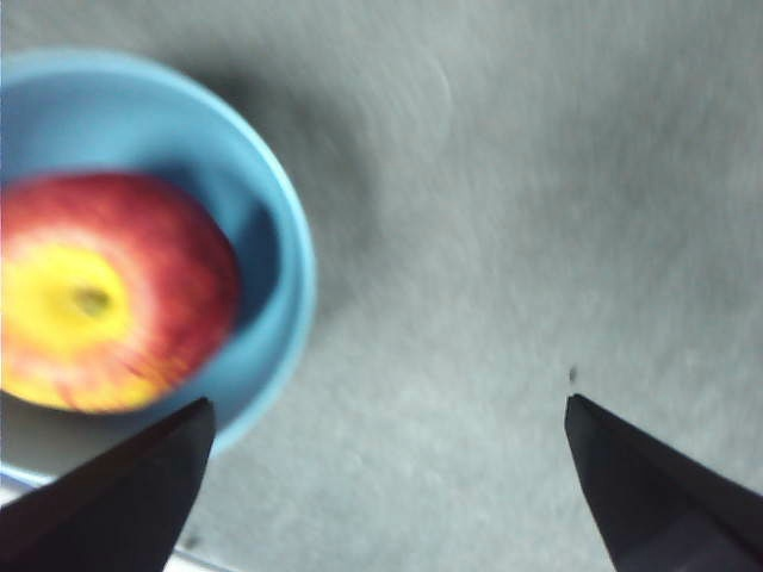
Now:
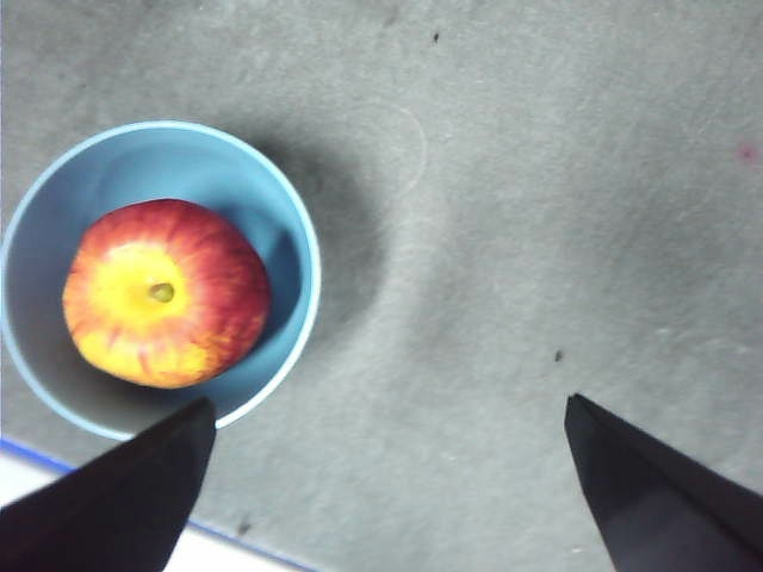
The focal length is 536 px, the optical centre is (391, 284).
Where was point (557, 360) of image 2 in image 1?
[570, 378]
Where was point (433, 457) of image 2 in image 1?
[418, 475]
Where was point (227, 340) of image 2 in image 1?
[181, 364]
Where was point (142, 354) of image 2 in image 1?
[65, 383]
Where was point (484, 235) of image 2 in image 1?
[505, 225]
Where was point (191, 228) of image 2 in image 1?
[132, 217]
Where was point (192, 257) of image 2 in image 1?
[134, 259]
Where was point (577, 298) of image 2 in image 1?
[602, 310]
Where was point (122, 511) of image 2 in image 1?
on the gripper
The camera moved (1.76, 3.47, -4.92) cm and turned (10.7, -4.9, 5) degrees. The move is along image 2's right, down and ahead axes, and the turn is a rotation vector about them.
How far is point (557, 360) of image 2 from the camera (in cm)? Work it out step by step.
Match in image 1: (570, 378)
Lens distortion: small
With the camera's turn undone = (570, 378) rotated by (-10.7, 4.9, -5) degrees = (646, 471)
Shift in y = 471 - 360 = 111 px
Pixels from centre = 471 - 284 = 187 px
Depth = (focal length * move down - pixels from centre * move ahead) / shift = (536 * 3.47 - 187 * (-4.92)) / 111 = (1859.92 - (-920.04)) / 111 = 2779.96 / 111 = 25.0 cm
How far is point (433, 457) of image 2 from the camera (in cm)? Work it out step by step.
Match in image 1: (418, 475)
Lens distortion: small
With the camera's turn undone = (418, 475) rotated by (-10.7, 4.9, -5) degrees = (492, 594)
Shift in y = 594 - 457 = 137 px
Pixels from centre = 594 - 284 = 310 px
Depth = (focal length * move down - pixels from centre * move ahead) / shift = (536 * 3.47 - 310 * (-4.92)) / 137 = (1859.92 - (-1525.2)) / 137 = 3385.12 / 137 = 24.7 cm
